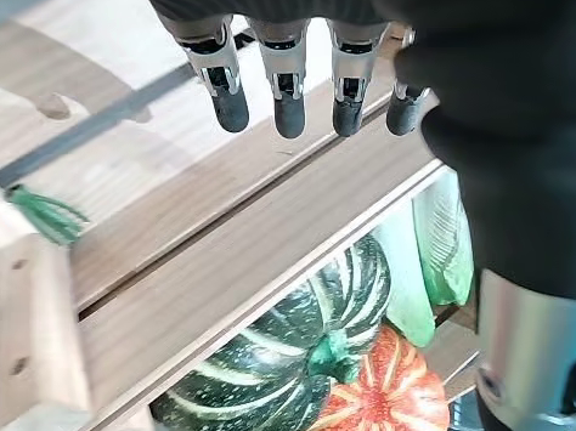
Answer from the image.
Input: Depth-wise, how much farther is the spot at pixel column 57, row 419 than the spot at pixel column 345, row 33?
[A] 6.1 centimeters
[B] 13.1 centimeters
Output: A
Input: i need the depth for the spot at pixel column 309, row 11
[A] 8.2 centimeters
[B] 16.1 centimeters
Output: A
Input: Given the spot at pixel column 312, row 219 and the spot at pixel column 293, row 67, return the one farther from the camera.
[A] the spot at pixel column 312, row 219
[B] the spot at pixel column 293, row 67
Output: A
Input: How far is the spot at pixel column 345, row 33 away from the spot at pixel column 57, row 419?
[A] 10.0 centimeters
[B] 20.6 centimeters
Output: B
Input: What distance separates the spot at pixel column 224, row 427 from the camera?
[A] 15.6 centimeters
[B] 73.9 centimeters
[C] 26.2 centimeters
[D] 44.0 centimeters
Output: C
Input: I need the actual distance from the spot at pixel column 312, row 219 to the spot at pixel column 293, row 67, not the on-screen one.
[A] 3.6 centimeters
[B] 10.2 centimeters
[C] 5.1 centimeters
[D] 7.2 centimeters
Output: B
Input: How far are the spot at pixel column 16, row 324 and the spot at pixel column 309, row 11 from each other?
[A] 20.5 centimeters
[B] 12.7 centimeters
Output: A
